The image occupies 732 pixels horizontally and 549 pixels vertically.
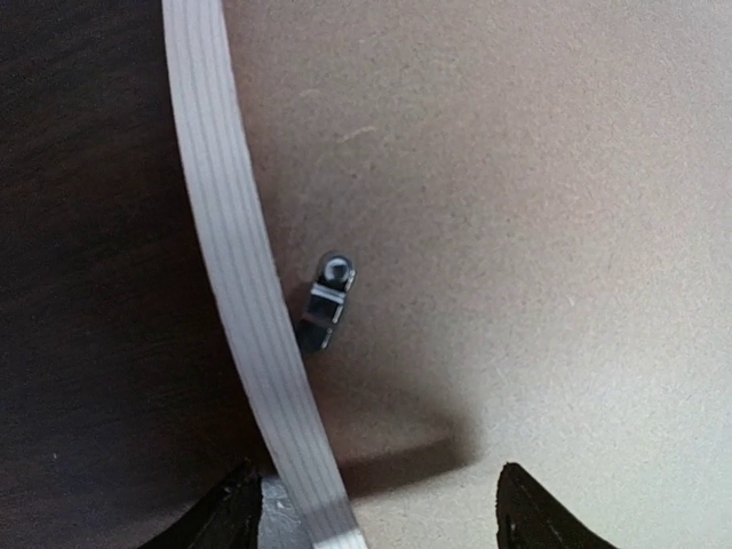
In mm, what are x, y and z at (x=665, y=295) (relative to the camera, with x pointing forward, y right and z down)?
(134, 125, 4)

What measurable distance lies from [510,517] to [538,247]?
77 mm

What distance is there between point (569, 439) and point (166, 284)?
138 millimetres

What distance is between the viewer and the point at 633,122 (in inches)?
4.77

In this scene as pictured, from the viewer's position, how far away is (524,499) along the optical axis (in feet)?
0.242

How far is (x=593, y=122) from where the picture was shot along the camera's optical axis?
115 millimetres

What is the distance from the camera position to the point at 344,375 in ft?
0.301

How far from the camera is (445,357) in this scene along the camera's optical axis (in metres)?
0.100

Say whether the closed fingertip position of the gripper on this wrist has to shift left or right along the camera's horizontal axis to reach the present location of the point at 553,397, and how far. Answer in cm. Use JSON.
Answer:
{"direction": "right", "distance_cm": 5.8}

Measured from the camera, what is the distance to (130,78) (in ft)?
0.251

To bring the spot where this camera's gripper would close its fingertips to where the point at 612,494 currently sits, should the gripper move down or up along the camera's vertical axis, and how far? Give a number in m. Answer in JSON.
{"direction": "down", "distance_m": 0.043}

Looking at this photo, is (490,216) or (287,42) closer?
(287,42)

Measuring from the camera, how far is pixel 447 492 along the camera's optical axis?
0.106 m

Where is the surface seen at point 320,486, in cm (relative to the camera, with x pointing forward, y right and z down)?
(8.5, -1.3, 4.9)

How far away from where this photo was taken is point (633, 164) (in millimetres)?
122

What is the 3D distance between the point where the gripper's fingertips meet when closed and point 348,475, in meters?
0.010

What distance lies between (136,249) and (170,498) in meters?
0.070

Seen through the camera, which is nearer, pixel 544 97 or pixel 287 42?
pixel 287 42

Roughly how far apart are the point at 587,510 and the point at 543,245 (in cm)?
11.8

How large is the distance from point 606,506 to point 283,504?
0.143 metres

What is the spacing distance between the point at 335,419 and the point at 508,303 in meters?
0.058

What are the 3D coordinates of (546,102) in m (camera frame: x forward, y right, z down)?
(0.107, 0.056, -0.060)

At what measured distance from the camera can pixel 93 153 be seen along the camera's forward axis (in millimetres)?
76

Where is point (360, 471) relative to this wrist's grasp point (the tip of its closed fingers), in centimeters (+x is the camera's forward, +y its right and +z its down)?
(0.5, -0.5, -0.2)
